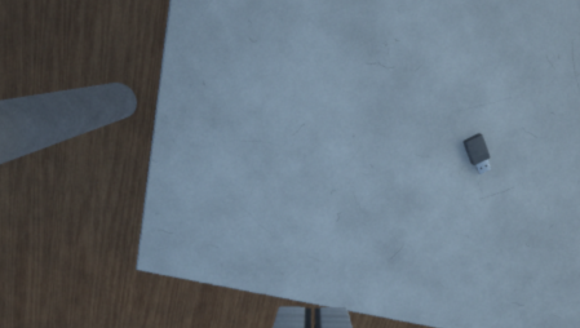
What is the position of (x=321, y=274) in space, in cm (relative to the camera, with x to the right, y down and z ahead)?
(3.5, 11.9, 44.5)

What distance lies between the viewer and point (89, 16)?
3.748 feet

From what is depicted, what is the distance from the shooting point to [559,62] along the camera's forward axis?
0.39 meters

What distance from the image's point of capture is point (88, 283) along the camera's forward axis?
1.31 m

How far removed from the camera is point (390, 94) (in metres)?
0.40

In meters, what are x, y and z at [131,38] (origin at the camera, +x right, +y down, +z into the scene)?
(-0.387, -0.302, 1.152)

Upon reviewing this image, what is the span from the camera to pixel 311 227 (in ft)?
1.42

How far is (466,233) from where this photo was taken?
1.416ft

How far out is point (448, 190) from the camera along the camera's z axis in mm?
422

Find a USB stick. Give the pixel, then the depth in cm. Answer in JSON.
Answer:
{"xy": [478, 153], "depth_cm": 40.3}

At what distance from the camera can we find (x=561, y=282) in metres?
0.44
